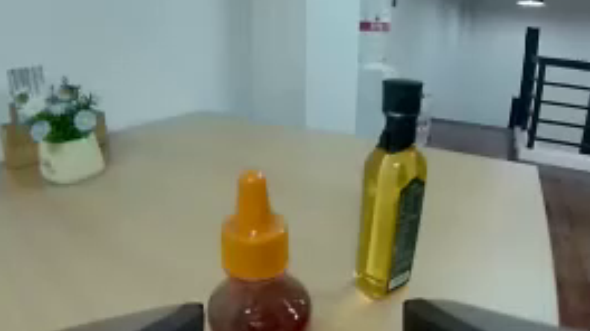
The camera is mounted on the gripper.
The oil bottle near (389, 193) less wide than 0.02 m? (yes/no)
no
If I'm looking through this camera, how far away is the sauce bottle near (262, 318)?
It's about 0.144 m away.
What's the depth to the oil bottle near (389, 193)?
About 0.270 m.
